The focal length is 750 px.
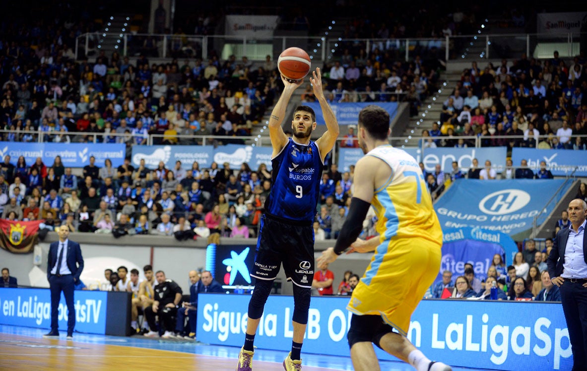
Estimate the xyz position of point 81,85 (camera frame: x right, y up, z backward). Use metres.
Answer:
(-8.41, 3.97, -29.64)

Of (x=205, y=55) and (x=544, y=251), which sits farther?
(x=205, y=55)

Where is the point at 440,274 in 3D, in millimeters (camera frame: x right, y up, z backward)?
(3452, -2094, -17562)

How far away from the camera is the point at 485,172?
812 inches

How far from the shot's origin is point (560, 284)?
9.06 m

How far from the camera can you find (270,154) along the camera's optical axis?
78.4 feet

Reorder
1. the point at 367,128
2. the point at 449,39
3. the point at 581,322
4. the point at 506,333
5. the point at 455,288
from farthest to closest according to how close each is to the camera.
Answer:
the point at 449,39, the point at 455,288, the point at 506,333, the point at 581,322, the point at 367,128

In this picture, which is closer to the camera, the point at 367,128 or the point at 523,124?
the point at 367,128

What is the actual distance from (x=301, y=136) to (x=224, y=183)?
15808 mm

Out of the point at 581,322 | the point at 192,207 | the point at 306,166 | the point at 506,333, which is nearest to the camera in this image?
the point at 306,166

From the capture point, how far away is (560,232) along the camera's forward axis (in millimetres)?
9266

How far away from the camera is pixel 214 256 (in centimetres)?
1608

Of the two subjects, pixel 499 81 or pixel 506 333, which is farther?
pixel 499 81

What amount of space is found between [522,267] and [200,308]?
6.72 m

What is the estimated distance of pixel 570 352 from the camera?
948 cm

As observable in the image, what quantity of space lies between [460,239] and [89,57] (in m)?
19.8

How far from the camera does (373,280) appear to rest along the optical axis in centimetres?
521

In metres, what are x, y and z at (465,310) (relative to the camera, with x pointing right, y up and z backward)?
(2.50, -1.82, -10.84)

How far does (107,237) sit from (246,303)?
9837 millimetres

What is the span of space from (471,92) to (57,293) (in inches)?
621

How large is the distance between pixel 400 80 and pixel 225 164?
7741 millimetres

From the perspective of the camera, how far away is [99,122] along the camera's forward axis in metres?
27.3

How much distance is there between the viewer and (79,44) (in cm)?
3225
